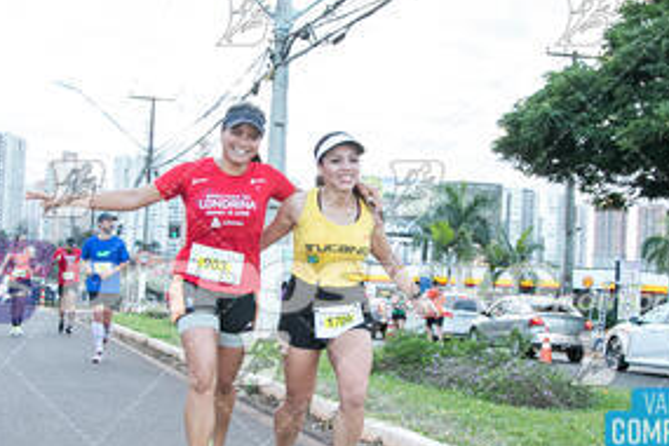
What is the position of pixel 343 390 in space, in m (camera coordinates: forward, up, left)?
(5.03, -0.86, -0.04)

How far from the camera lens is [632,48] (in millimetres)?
24492

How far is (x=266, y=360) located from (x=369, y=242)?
7.13m

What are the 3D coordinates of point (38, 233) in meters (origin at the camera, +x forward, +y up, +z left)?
(47.72, -0.52, 14.58)

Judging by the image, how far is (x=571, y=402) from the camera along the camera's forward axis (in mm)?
10742

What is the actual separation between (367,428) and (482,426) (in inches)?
39.2

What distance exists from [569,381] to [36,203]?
296 inches

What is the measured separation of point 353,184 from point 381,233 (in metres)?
0.38

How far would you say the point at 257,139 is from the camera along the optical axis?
16.9 ft

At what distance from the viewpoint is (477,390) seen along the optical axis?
1118 cm

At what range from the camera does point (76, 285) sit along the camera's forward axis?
18436 millimetres

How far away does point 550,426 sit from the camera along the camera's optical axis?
27.3 feet

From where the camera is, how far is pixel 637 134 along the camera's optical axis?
23458 millimetres

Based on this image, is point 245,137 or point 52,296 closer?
point 245,137

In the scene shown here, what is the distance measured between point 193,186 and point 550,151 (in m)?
23.3

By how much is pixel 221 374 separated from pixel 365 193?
1.22 m

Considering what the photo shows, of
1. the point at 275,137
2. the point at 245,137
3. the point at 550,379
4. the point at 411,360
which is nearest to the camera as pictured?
the point at 245,137

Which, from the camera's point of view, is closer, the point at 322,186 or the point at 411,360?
the point at 322,186

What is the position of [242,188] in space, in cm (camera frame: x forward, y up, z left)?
(507, 18, 48)

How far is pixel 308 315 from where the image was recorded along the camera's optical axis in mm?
5144

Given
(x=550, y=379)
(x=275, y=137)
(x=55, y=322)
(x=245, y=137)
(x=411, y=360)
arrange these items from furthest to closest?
(x=55, y=322) > (x=275, y=137) > (x=411, y=360) > (x=550, y=379) > (x=245, y=137)

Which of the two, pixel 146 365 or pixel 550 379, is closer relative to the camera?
pixel 550 379

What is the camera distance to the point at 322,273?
5160mm
